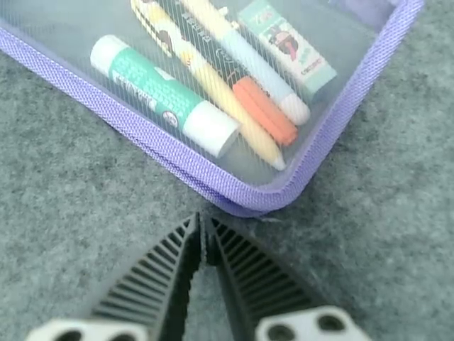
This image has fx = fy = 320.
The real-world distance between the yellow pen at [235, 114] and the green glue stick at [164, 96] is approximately 4 centimetres.
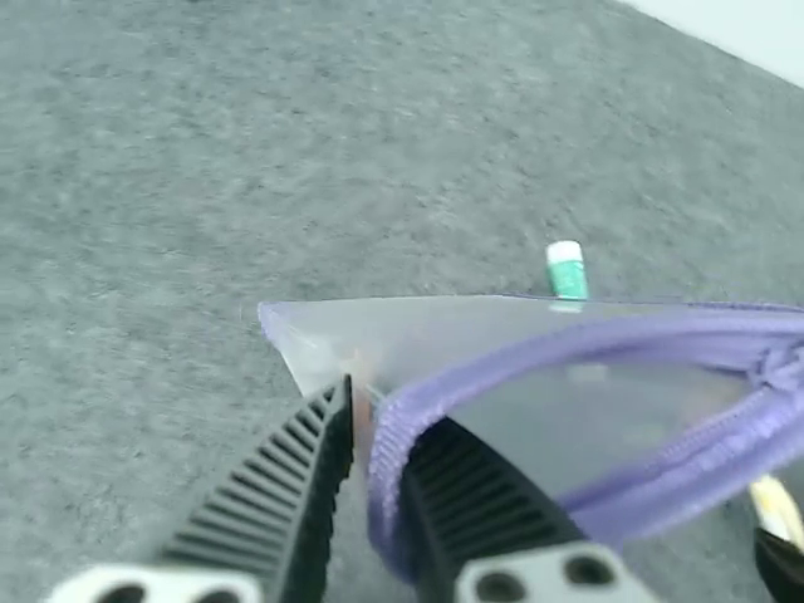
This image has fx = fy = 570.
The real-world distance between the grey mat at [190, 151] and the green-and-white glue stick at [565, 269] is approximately 23 centimetres.
